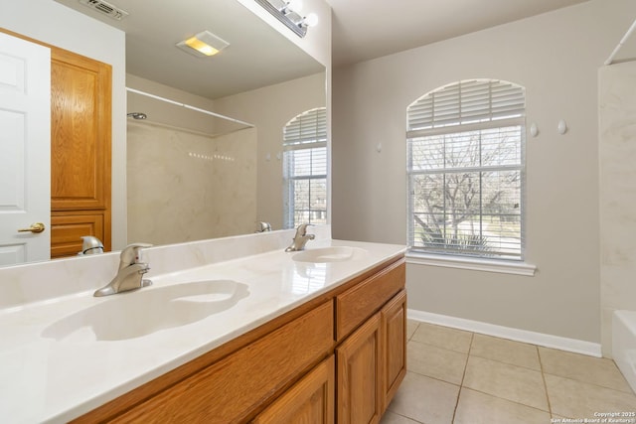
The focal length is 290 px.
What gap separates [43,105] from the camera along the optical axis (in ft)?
2.54

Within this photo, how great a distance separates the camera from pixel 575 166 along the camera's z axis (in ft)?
6.98

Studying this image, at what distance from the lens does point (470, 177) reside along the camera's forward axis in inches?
99.4

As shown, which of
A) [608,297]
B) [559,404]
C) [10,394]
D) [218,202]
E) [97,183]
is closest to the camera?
[10,394]

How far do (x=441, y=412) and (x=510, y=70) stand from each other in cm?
251

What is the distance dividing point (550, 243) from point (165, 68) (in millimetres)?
2727

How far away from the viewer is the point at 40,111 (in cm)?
77

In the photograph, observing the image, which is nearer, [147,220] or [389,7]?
[147,220]

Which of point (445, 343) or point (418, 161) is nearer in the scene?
point (445, 343)

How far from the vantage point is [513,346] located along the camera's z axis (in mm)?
2240

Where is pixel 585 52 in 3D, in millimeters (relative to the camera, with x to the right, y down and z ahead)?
(1930, -1153, 2082)

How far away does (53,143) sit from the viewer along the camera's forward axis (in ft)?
2.63

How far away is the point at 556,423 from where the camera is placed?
57.4 inches

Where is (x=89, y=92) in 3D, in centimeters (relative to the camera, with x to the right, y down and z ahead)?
(-69, -36, 87)

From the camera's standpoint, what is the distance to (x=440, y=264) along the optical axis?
2.62 m

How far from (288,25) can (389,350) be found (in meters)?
1.81

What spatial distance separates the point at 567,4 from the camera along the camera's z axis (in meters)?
2.10

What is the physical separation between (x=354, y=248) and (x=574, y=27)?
2.33 meters

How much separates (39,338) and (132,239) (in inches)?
17.7

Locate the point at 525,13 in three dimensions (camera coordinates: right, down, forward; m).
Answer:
(1.58, -1.52, 2.20)

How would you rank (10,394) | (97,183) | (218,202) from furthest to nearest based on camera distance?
1. (218,202)
2. (97,183)
3. (10,394)

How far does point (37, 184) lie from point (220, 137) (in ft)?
2.16

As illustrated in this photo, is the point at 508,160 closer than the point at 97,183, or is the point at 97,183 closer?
the point at 97,183
